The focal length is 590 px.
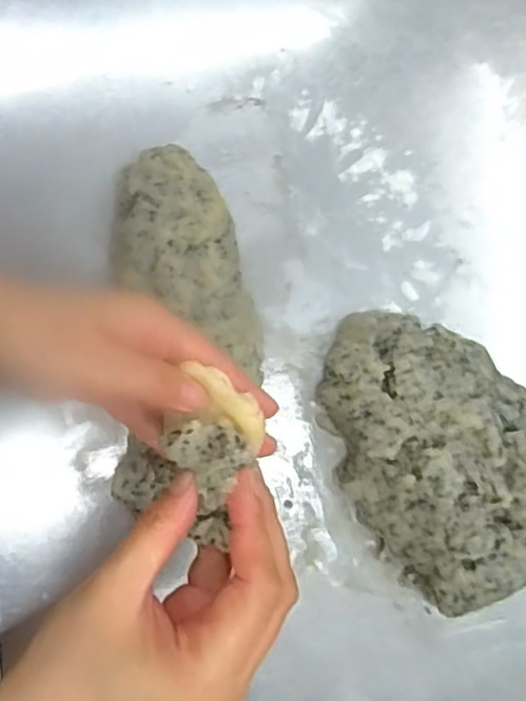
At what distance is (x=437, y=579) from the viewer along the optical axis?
0.349 metres

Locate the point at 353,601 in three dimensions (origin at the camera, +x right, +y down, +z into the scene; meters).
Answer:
(0.041, 0.126, 0.367)

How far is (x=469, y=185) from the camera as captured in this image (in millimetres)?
373

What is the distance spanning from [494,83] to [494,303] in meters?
0.134

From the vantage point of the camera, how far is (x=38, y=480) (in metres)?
0.331

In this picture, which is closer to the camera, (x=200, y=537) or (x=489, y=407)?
(x=200, y=537)

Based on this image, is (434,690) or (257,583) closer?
(257,583)

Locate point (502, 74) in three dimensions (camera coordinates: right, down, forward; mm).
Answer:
(144, -175, 373)

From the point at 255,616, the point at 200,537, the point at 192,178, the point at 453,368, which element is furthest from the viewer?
the point at 453,368

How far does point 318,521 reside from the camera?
36.2 cm

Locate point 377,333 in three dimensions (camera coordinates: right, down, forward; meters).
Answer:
(0.058, -0.015, 0.346)

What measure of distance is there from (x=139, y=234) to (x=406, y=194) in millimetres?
164

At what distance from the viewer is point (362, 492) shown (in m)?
0.351

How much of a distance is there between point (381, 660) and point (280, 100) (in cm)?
31.3

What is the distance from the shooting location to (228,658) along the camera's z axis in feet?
0.761

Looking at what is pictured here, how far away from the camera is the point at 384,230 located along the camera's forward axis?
14.31 inches

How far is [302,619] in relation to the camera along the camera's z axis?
363 millimetres

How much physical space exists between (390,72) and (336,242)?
0.374ft

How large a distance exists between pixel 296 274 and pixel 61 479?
0.178m

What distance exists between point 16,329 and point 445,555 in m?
0.238

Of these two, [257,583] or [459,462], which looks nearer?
[257,583]

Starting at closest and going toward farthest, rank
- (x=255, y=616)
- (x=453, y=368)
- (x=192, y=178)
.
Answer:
(x=255, y=616) < (x=192, y=178) < (x=453, y=368)

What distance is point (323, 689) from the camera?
0.365 m
